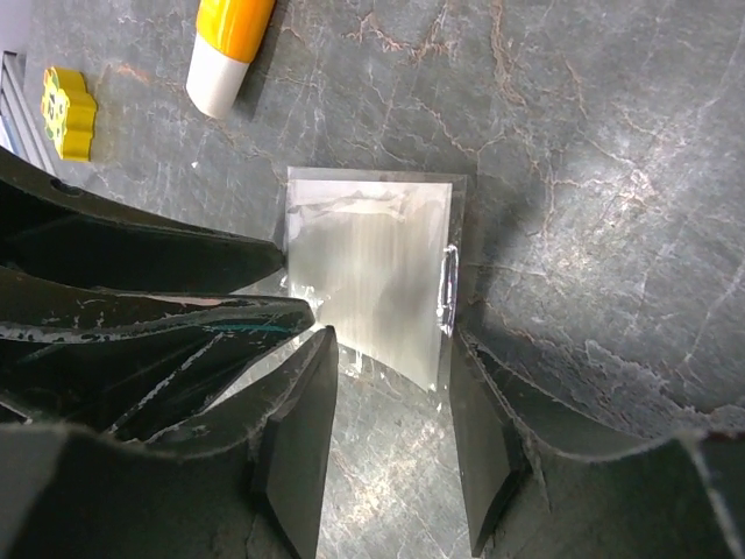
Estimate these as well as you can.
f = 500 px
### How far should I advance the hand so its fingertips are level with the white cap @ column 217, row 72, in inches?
4.6 in

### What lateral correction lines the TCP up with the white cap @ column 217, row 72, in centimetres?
left: 7.4 cm

